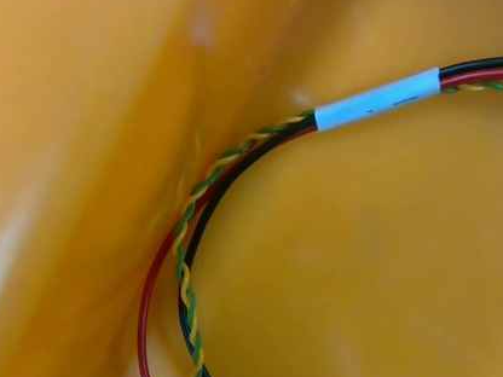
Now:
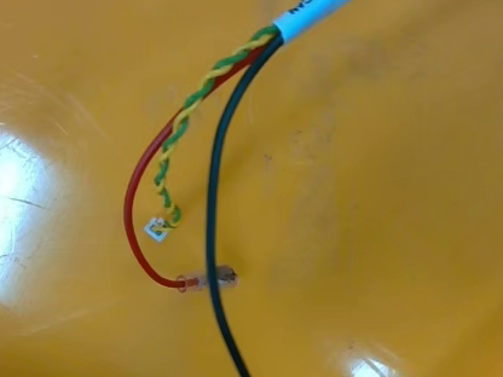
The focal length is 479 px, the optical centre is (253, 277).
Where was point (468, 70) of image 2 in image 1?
out of view
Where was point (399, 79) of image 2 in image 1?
out of view
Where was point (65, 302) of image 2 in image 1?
out of view
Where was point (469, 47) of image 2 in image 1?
out of view
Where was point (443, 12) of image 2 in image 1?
out of view
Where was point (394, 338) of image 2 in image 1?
out of view
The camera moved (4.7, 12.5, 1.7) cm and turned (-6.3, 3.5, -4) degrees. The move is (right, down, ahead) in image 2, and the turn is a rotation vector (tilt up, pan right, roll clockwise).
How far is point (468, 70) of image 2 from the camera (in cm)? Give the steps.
Match in image 1: out of view, so can't triangulate
Estimated depth ≈ 13.0 cm
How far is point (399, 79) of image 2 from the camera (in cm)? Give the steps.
Match in image 1: out of view, so can't triangulate
Estimated depth ≈ 13.1 cm
